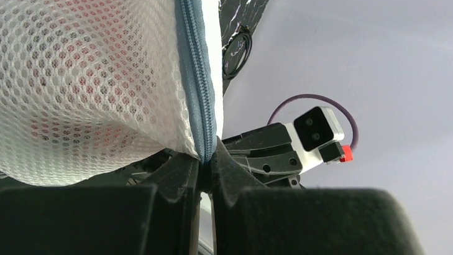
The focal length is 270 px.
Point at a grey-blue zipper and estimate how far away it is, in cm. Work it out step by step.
Pixel: (194, 62)
Edges: (180, 60), (207, 57)
Apparent size = sqrt((207 - 180)^2 + (60 - 57)^2) = 27 px
Real size ≈ 1.0 cm
Depth = focal length * real size / apparent size = 270 * 1.0 / 27 = 10.0 cm
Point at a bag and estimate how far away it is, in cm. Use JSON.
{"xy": [86, 87], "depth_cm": 12.3}
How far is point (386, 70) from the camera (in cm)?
68.8
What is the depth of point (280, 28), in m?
0.826
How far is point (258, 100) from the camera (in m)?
0.824
